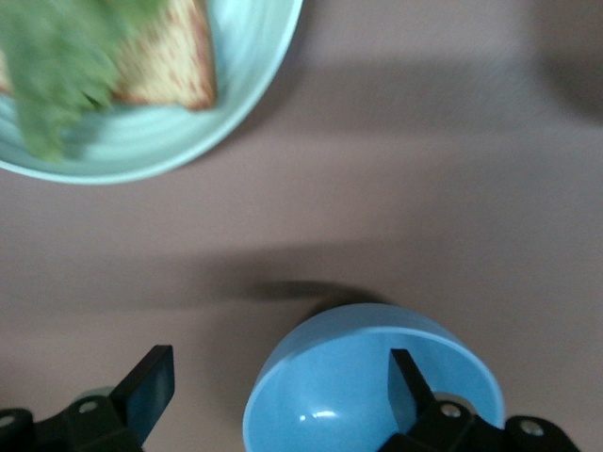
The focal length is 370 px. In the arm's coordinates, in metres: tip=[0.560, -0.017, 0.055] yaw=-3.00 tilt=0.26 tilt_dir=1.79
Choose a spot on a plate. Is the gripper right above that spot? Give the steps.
Plate: at (124, 143)
Where the gripper would land: (282, 359)
Offset right in the picture ≈ -0.073 m
Offset up in the picture ≈ 0.095 m
Picture right, in the arm's axes = (cos(yaw), sin(yaw)) = (cos(-3.00), sin(-3.00)) = (-0.990, -0.141)
Picture up, in the arm's axes = (-sin(yaw), cos(yaw)) = (0.141, -0.990)
Move = offset right * picture right + offset up * picture up = -0.073 * (-0.990, -0.141) + 0.095 * (0.141, -0.990) = (0.086, -0.084) m
Target = tip + move = (0.560, -0.017) + (0.086, -0.084) = (0.646, -0.101) m
Distance to move = sqrt(0.086^2 + (-0.084)^2) = 0.120 m
Lined up (within 0.02 m)? 0.120 >= 0.02, so no
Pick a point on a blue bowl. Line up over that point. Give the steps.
Blue bowl: at (318, 399)
Where the gripper would land: (282, 359)
Offset right in the picture ≈ 0.019 m
Offset up in the picture ≈ -0.077 m
Picture right, in the arm's axes = (cos(yaw), sin(yaw)) = (cos(-3.00), sin(-3.00)) = (-0.990, -0.141)
Picture up, in the arm's axes = (-sin(yaw), cos(yaw)) = (0.141, -0.990)
Move = offset right * picture right + offset up * picture up = 0.019 * (-0.990, -0.141) + (-0.077) * (0.141, -0.990) = (-0.030, 0.074) m
Target = tip + move = (0.560, -0.017) + (-0.030, 0.074) = (0.530, 0.057) m
Distance to move = sqrt((-0.030)^2 + 0.074^2) = 0.080 m
Lined up already (within 0.02 m)? 0.080 >= 0.02, so no
